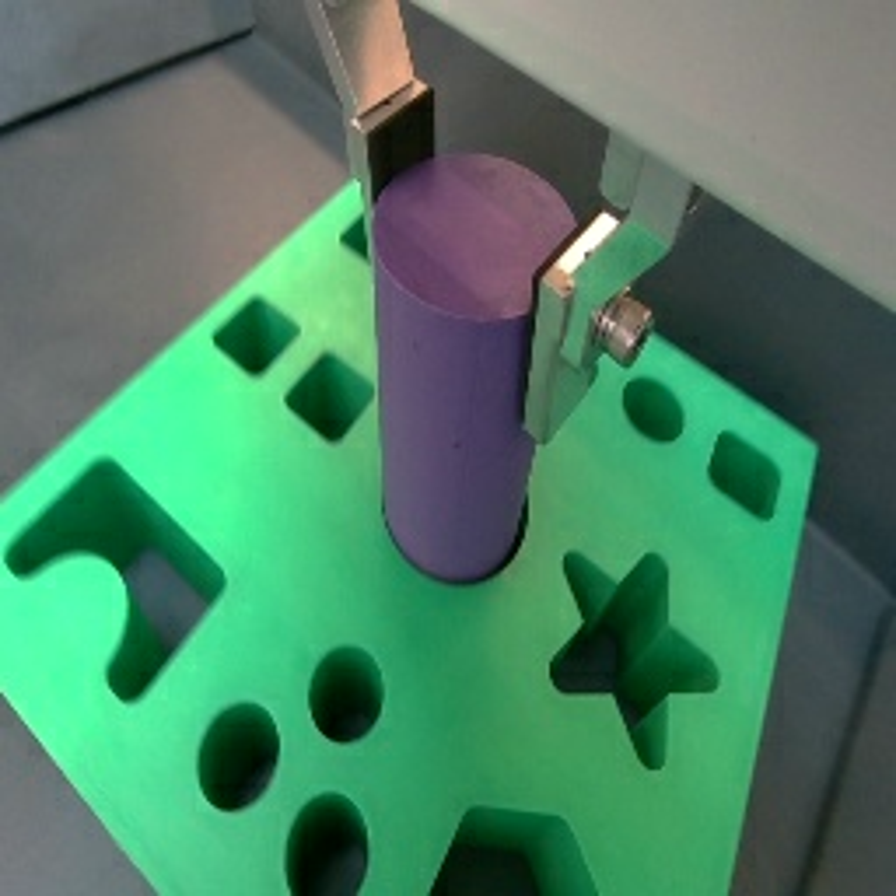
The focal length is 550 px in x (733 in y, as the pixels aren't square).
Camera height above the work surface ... 8 inches
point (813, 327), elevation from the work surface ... 2 inches
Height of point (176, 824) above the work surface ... 2 inches
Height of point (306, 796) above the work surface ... 2 inches
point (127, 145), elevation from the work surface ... 0 inches
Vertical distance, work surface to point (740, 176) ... 7 inches
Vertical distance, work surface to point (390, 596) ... 2 inches
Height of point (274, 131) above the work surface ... 0 inches
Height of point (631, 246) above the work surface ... 6 inches
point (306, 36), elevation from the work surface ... 1 inch
